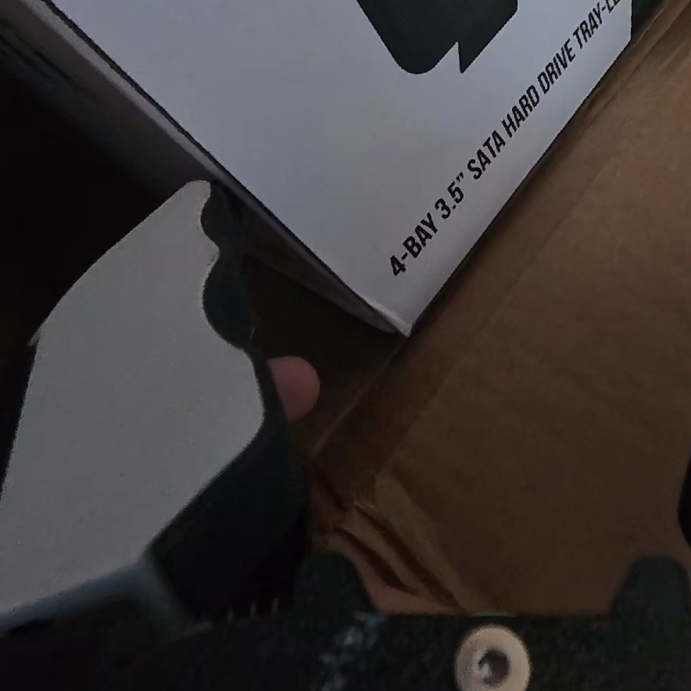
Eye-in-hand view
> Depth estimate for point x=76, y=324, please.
9.7cm
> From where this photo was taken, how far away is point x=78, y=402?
8.6cm
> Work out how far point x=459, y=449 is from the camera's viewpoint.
15.0cm
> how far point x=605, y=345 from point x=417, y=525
6.0cm
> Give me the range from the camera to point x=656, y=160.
15.4cm
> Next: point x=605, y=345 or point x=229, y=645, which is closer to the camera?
Point x=229, y=645
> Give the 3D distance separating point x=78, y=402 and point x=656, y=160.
14.5cm
